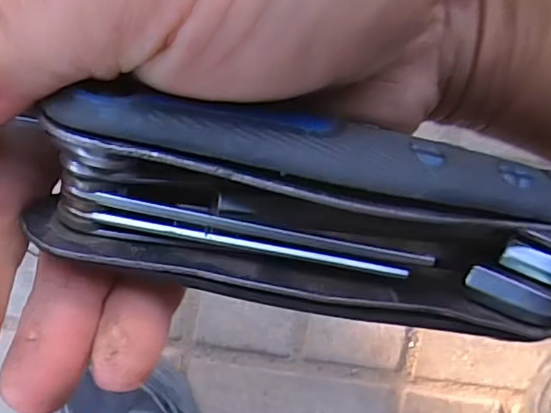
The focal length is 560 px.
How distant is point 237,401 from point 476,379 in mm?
212

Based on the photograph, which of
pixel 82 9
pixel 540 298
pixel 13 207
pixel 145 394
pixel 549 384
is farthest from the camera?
pixel 549 384

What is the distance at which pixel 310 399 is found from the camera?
52.5 centimetres

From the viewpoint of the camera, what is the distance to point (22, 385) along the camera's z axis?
0.098 metres

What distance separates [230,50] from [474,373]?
509 millimetres

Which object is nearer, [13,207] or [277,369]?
[13,207]

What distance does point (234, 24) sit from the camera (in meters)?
0.085

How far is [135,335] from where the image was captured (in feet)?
0.358

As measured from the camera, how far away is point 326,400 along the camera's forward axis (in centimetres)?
52.7

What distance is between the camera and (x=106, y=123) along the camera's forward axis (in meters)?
0.093

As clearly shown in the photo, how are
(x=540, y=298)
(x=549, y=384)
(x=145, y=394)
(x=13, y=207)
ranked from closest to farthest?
(x=13, y=207)
(x=540, y=298)
(x=145, y=394)
(x=549, y=384)

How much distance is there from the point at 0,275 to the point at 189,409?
1.366ft

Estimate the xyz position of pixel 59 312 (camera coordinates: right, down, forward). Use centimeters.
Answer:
(-4.3, 2.1, 10.7)

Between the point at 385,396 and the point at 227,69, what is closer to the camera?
the point at 227,69

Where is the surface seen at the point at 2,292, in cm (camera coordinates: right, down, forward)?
(-5.1, 1.6, 10.0)

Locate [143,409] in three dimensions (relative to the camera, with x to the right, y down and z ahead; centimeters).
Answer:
(-10.6, 16.3, 43.8)

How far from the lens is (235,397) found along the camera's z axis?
1.695ft

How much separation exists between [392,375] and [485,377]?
0.261 ft

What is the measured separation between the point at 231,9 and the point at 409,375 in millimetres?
498

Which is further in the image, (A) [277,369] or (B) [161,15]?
(A) [277,369]

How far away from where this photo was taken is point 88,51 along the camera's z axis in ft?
0.288

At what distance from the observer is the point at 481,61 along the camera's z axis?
117 millimetres

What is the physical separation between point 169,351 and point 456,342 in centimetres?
25.2
